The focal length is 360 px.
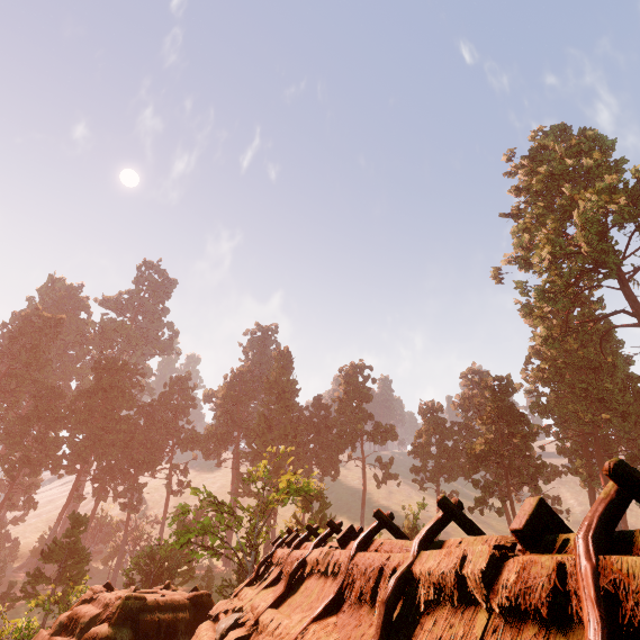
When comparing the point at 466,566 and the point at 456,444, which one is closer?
the point at 466,566

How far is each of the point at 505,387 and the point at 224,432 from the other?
39.8 metres

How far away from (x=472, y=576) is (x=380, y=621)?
1.03 meters

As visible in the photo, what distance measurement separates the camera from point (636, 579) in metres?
1.66

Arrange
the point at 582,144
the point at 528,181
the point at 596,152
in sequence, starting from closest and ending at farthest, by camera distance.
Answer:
the point at 596,152 < the point at 582,144 < the point at 528,181

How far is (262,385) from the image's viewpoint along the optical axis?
70.5 metres

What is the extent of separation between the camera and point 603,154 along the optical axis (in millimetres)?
33275

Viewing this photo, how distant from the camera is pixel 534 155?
45.0 metres

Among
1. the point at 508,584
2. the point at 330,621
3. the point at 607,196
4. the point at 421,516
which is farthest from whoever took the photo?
the point at 421,516

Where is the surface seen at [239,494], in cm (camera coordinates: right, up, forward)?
(-1168, -2546, 5198)

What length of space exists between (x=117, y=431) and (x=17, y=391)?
15.3 metres

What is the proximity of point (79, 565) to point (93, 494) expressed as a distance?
23.3 m

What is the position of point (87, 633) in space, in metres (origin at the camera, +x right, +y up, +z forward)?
(-6.74, -9.14, 10.42)

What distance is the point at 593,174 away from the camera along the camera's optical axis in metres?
35.1

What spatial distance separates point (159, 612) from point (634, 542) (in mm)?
14337

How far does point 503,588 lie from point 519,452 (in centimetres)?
4625

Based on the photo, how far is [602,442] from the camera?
139 feet

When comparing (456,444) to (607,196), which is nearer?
(607,196)

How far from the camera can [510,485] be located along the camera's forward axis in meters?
37.9

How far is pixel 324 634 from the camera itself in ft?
12.6

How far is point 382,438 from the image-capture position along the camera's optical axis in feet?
180

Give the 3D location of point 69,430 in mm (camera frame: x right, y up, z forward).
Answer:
(-35452, -15790, 51542)
